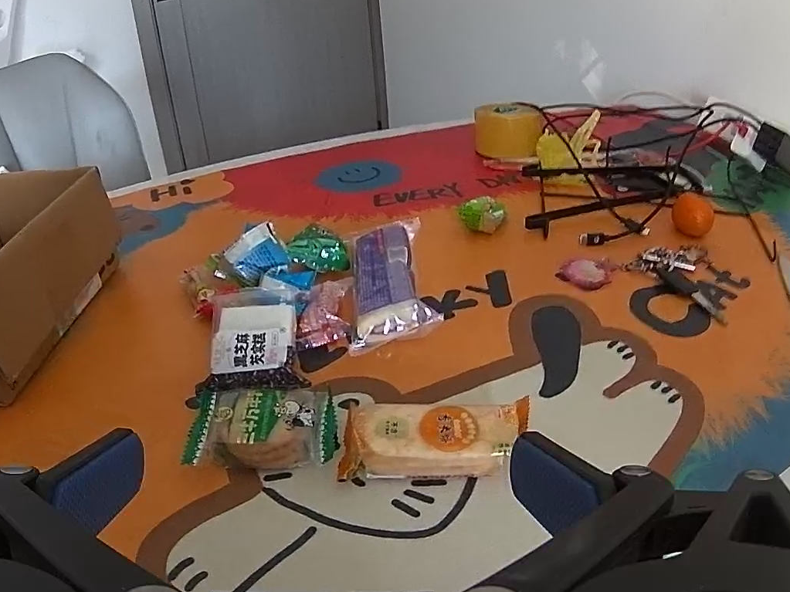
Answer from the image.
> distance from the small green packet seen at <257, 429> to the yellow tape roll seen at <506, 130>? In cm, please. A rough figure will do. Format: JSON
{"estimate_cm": 46}
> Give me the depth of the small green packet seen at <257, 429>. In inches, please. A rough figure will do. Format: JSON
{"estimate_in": 12}
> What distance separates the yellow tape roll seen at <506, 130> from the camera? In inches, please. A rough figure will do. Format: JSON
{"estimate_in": 24}
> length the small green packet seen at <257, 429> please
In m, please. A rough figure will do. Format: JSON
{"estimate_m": 0.08}
